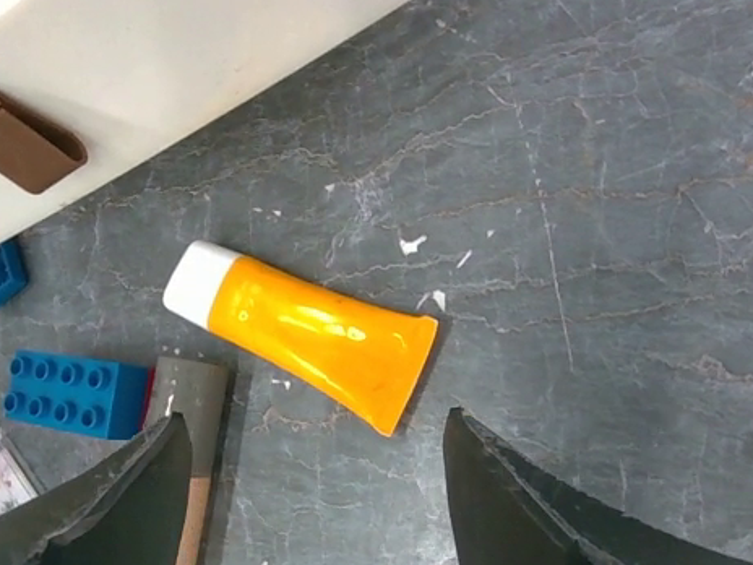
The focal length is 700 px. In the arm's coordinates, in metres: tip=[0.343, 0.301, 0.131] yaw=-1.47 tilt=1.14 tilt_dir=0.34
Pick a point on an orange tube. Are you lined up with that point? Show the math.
Orange tube: at (348, 345)
Going straight down, the gripper lands at: (469, 455)
Error right in the image ~ -0.040 m
Error up in the image ~ 0.041 m
Image right, in the arm's axes = (cos(yaw), sin(yaw)) = (cos(-1.47), sin(-1.47)) = (0.101, -0.995)
Image up, in the arm's axes = (-sin(yaw), cos(yaw)) = (0.995, 0.101)
Move = error right * image right + error up * image up = -0.040 * (0.101, -0.995) + 0.041 * (0.995, 0.101) = (0.037, 0.044) m
Target = tip + move = (0.343, 0.301) + (0.037, 0.044) = (0.380, 0.345) m
Length of the move = sqrt(0.037**2 + 0.044**2) = 0.057 m
Lined up (within 0.02 m)? 0.057 >= 0.02, so no
